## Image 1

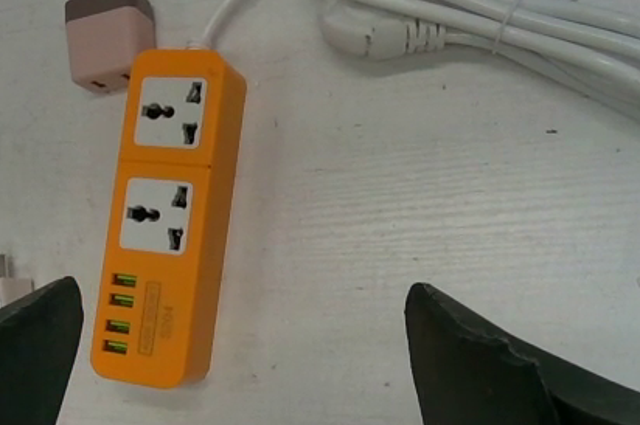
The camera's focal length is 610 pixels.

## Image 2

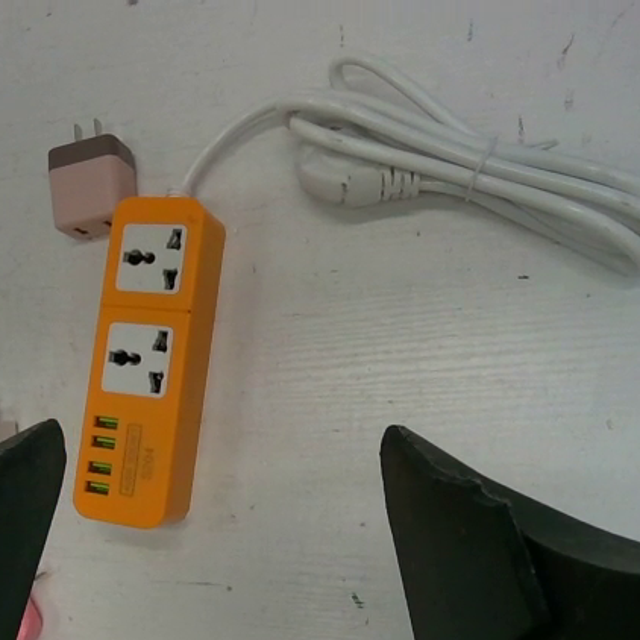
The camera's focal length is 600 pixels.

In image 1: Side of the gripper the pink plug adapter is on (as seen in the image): left
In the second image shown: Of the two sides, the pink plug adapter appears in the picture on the left.
